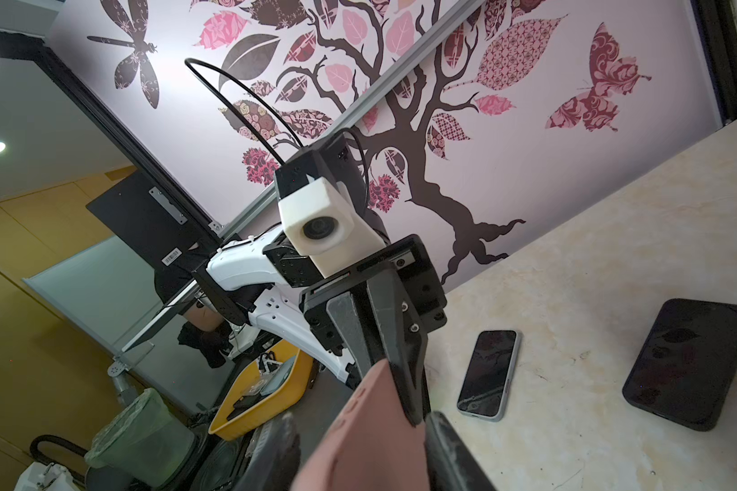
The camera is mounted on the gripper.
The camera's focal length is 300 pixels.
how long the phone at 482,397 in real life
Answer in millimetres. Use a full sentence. Physically, the phone at 482,397 is about 144 millimetres in length.
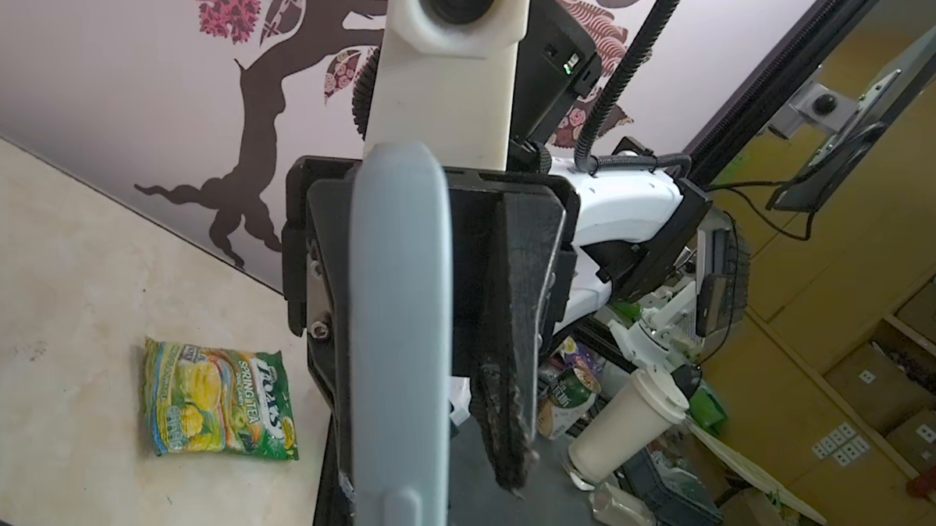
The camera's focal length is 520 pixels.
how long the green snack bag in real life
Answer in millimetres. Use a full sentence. Physically, the green snack bag is about 147 millimetres in length.
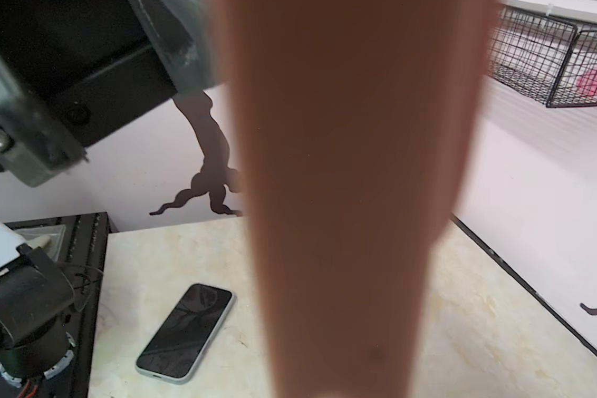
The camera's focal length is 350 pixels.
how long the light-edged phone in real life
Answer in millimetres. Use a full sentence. Physically, the light-edged phone is about 143 millimetres in length.
